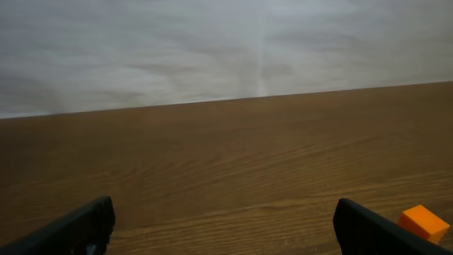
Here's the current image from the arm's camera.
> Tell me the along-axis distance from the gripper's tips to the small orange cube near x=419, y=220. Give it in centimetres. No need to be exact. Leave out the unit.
10
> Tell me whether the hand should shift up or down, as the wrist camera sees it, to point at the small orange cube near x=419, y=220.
down
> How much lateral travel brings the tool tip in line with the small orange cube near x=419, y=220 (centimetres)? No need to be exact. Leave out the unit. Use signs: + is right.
19
